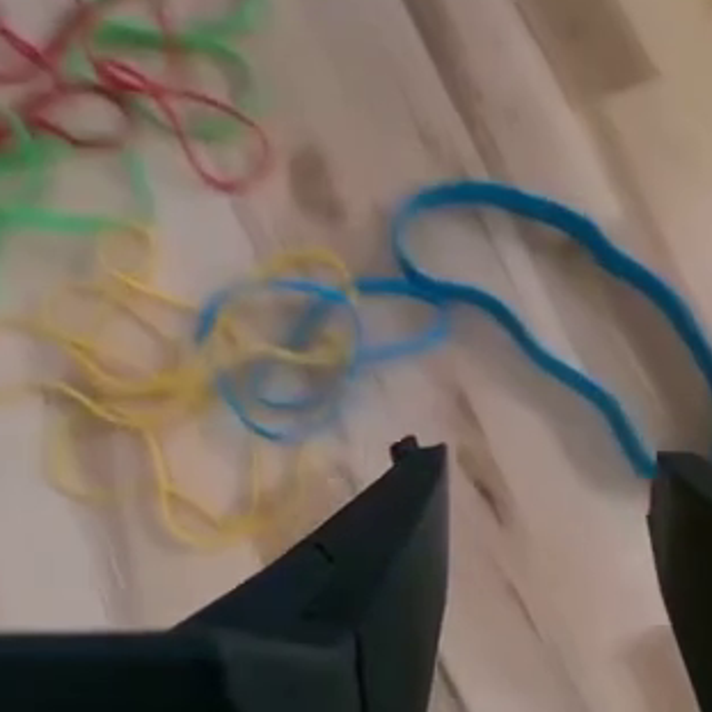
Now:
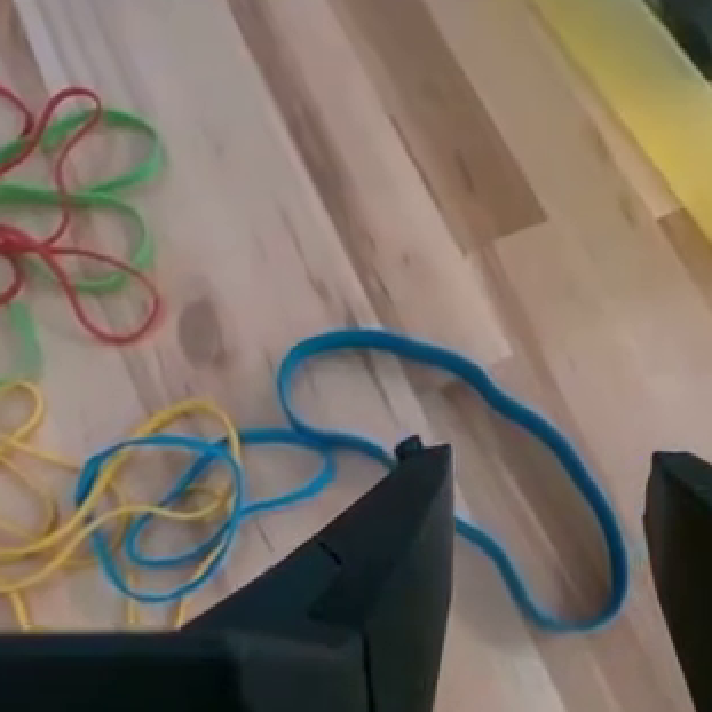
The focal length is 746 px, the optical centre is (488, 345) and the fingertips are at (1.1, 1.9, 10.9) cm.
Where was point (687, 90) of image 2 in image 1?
out of view
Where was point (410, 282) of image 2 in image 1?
[519, 137]
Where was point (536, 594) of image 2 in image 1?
[643, 441]
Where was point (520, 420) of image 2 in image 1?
[629, 277]
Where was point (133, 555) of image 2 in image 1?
[257, 395]
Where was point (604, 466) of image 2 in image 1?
out of view
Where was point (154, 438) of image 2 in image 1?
[269, 285]
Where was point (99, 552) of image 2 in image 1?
[223, 392]
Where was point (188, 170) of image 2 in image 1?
[292, 15]
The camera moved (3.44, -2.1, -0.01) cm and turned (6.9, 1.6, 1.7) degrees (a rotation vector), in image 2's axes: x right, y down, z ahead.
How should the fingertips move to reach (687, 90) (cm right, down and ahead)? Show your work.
Same point in image 1: out of view, so can't triangulate
Estimated depth ≈ 29.2 cm
Right of the camera = (x - centre x) * depth / focal length = (687 - 488) * 29.2 / 746 = 7.8 cm
Down from the camera = (y - centre y) * depth / focal length = (90 - 345) * 29.2 / 746 = -10.0 cm
Offset = (right, down, depth) - fingertips = (7.8, -10.0, 29.2) - (1.1, 1.9, 10.9) = (6.7, -11.9, 18.3) cm
Would the fingertips close on that exact spot? no
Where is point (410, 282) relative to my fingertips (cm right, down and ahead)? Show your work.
Same point in image 1: (519, 137)
Lens distortion: small
Without the rotation = (519, 137) rotated by (-6.9, -1.6, -1.7) degrees = (493, 231)
Parallax in x = 493 - 410 = 83 px
Pixels from centre = 493 - 488 = 5 px
Depth = (focal length * move right - pixels from centre * move ahead) / parallax = (746 * 3.44 - 5 * (-0.01)) / 83 = (2566.24 - (-0.05)) / 83 = 2566.29 / 83 = 30.9 cm
Right of the camera = (x - centre x) * depth / focal length = (410 - 488) * 30.9 / 746 = -3.2 cm
Down from the camera = (y - centre y) * depth / focal length = (282 - 345) * 30.9 / 746 = -2.6 cm
Offset = (right, down, depth) - fingertips = (-3.2, -2.6, 30.9) - (1.1, 1.9, 10.9) = (-4.3, -4.5, 20.0) cm
Would the fingertips close on that exact spot? no
